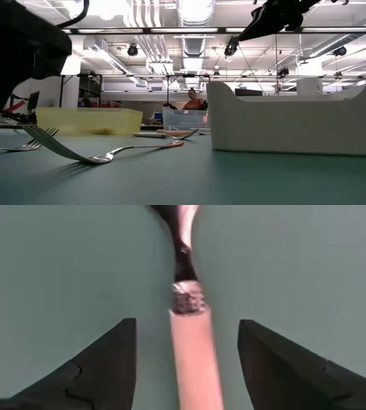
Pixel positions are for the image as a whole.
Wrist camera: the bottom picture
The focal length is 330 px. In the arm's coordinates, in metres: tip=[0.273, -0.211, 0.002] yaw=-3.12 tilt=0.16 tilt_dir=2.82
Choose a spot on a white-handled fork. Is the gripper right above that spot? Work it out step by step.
White-handled fork: pixel (188, 294)
Where the gripper would land: (189, 331)
Error right in the image ≈ 0.000 m
Error up in the image ≈ 0.014 m
Image right, in the arm's axes = (cos(yaw), sin(yaw)) = (cos(-3.12), sin(-3.12)) = (-1.000, -0.022)
Image up, in the arm's axes = (-sin(yaw), cos(yaw)) = (0.022, -1.000)
Move = error right * image right + error up * image up = 0.000 * (-1.000, -0.022) + 0.014 * (0.022, -1.000) = (0.000, -0.014) m
New position = tip + move = (0.273, -0.211) + (0.000, -0.014) = (0.273, -0.225) m
Distance to move = sqrt(0.000^2 + (-0.014)^2) = 0.014 m
Lined up (within 0.02 m)? 0.014 < 0.02, so yes
